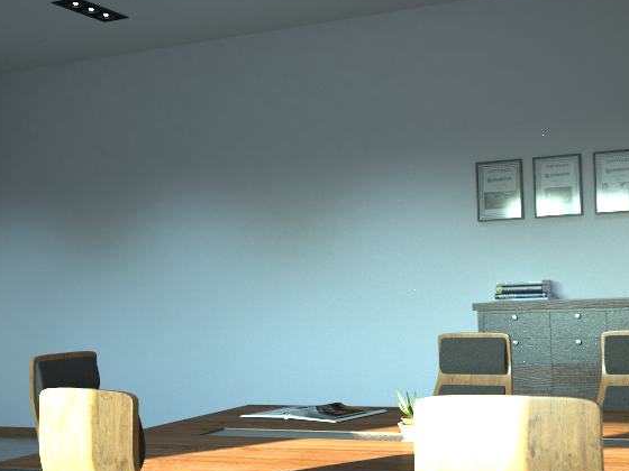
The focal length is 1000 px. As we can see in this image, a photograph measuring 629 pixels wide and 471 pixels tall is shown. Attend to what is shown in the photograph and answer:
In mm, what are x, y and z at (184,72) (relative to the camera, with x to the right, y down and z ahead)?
(-1202, -1516, 9429)

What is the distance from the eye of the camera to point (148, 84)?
9614 mm

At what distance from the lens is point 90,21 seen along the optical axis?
8.63 meters

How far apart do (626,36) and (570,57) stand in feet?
1.48

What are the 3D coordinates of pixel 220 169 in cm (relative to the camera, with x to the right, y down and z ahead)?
(-85, -60, 921)

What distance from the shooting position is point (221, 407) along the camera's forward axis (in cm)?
912

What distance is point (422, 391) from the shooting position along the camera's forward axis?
27.0 ft

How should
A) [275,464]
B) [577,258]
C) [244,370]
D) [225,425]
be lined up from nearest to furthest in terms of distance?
[275,464], [225,425], [577,258], [244,370]

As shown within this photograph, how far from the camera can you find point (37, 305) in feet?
33.3

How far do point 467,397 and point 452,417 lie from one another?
6cm

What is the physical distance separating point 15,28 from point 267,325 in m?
3.36

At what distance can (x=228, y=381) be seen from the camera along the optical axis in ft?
29.8

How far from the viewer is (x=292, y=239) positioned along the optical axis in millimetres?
8850

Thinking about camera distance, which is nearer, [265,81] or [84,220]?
[265,81]

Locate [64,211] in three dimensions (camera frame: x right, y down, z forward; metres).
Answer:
(-2.47, -0.23, 10.02)

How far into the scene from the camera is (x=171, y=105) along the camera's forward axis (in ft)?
31.1

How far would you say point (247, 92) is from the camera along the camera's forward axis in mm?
9117

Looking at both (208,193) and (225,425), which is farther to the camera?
(208,193)

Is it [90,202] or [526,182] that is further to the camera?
[90,202]

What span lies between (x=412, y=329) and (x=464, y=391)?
11.1 ft

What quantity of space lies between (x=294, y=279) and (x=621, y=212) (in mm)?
2898

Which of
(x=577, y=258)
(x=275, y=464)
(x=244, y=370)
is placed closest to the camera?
(x=275, y=464)

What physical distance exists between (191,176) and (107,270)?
1304mm
